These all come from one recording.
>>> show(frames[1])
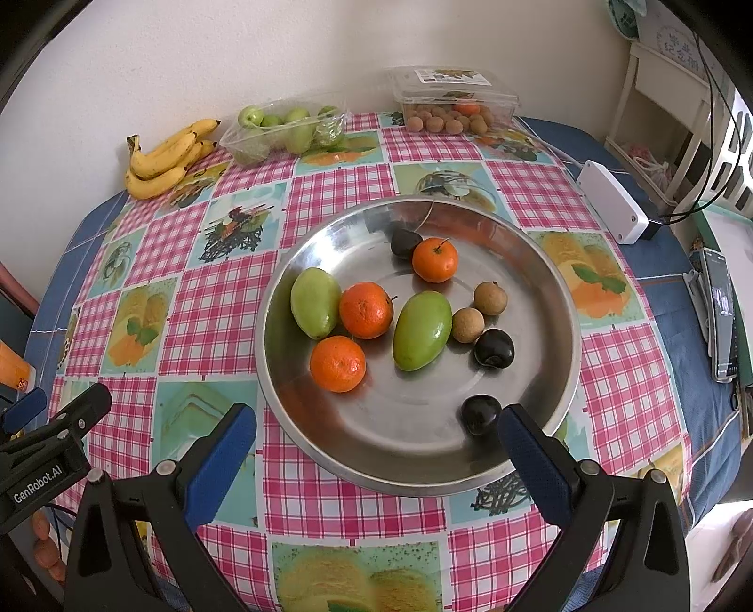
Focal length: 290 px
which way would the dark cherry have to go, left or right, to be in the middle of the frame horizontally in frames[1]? Left
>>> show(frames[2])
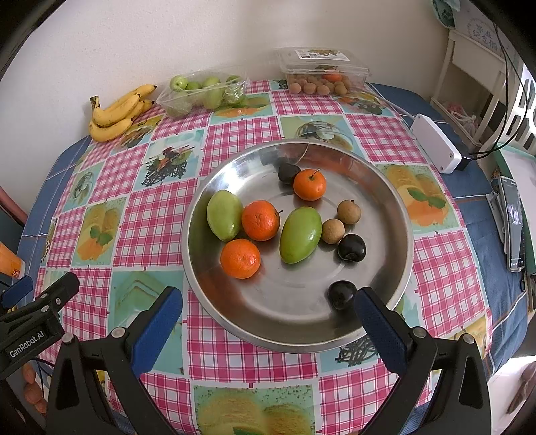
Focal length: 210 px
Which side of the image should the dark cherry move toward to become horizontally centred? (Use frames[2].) Left
